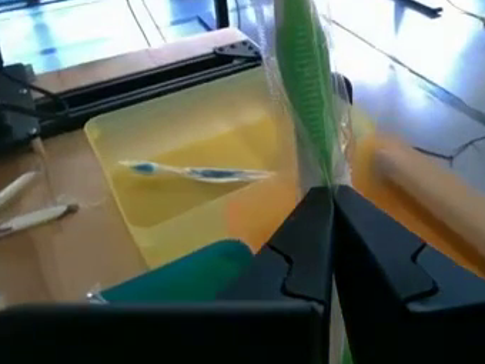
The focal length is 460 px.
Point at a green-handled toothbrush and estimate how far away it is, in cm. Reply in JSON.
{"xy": [301, 49], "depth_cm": 10.7}
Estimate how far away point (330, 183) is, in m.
0.104
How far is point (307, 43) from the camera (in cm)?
10.6
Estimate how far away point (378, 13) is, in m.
3.089
